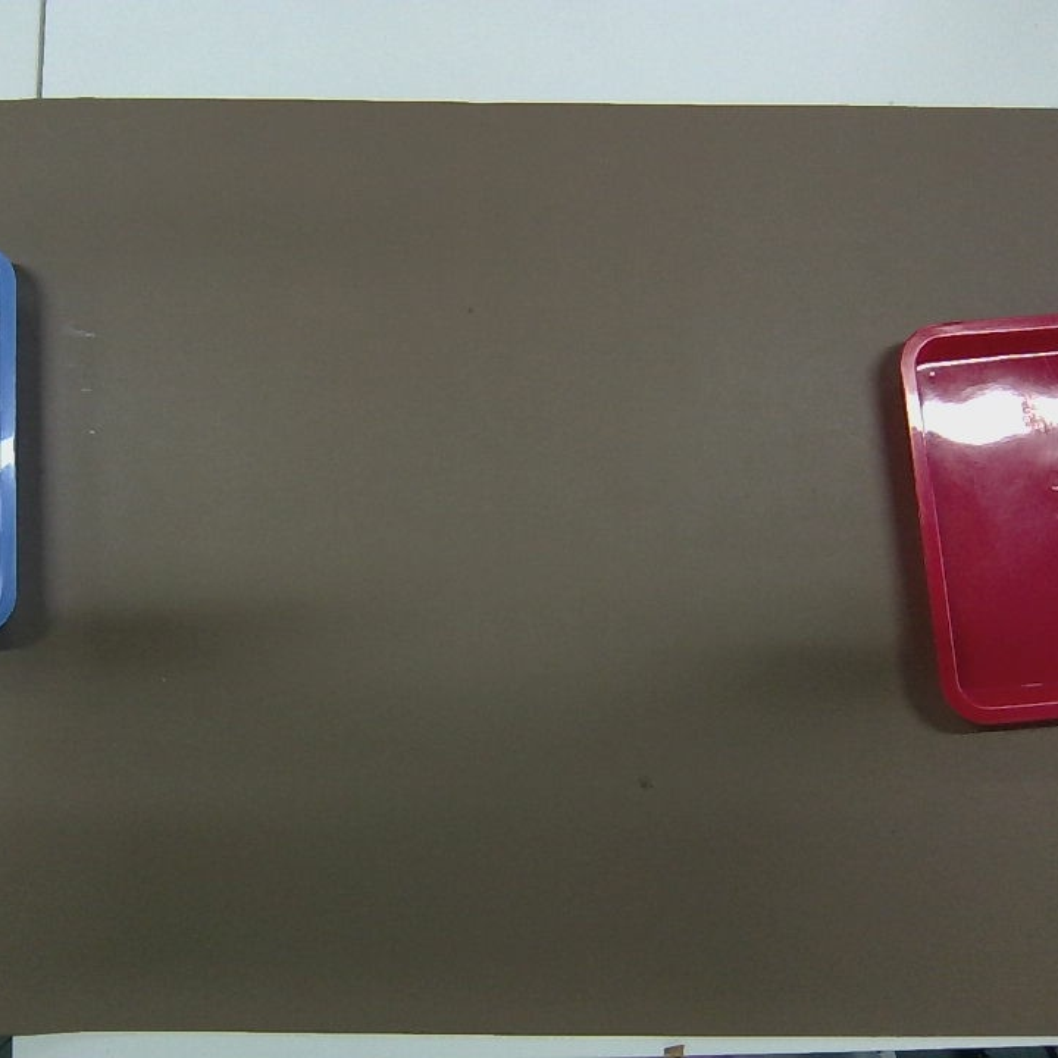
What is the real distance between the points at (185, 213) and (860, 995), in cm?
86.9
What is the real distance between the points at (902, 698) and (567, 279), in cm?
45.5
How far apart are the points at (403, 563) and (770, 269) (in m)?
0.410
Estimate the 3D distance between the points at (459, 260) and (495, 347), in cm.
8.4
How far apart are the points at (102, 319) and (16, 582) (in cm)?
23.8
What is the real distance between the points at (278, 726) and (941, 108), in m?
0.796
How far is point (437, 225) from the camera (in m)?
0.886
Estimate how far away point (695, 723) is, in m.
0.843
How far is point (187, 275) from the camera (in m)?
0.882
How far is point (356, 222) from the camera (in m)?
0.885
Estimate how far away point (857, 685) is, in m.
0.843
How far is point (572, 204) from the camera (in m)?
0.884
